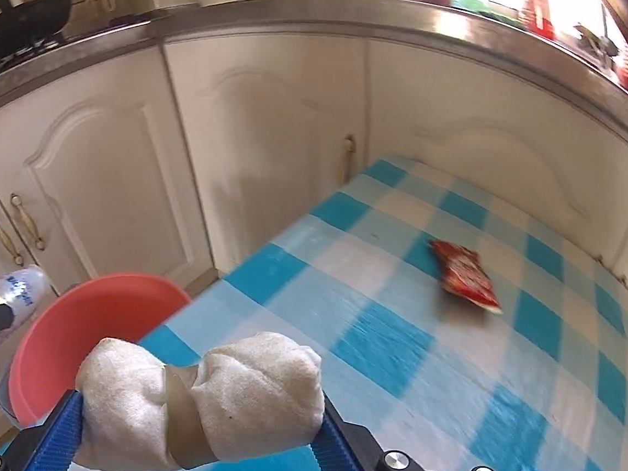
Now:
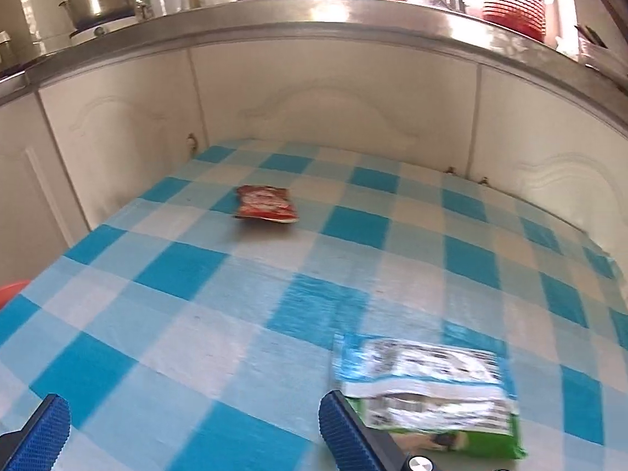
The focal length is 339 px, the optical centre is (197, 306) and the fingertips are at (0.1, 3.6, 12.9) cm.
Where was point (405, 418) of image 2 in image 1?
out of view
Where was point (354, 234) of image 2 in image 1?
[537, 334]
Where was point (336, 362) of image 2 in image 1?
out of view
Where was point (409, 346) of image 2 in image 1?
out of view
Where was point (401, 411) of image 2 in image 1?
out of view
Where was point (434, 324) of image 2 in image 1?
[584, 466]
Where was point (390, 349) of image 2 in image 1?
out of view
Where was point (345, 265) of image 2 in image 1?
[531, 377]
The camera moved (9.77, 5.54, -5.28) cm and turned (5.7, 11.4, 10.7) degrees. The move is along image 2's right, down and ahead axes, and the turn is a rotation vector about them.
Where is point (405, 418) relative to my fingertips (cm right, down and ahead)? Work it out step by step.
Same point in image 1: out of view, so can't triangulate
Depth by eye ≈ 13.3 cm
Right of the camera ≈ 9.9 cm
Down from the camera ≈ 5.4 cm
From the fingertips = (right, down, depth) − fingertips = (9.9, 5.4, 13.3) − (0.1, 3.6, 12.9) = (9.8, 1.8, 0.4) cm
Between the fingers? no
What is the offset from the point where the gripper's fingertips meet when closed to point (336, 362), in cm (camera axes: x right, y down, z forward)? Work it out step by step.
Same point in image 1: out of view, so can't triangulate
Depth by eye ≈ 17.9 cm
Right of the camera ≈ 7.9 cm
Down from the camera ≈ 3.2 cm
From the fingertips = (right, down, depth) − fingertips = (7.9, 3.2, 17.9) − (0.1, 3.6, 12.9) = (7.8, -0.4, 5.0) cm
Between the fingers? no
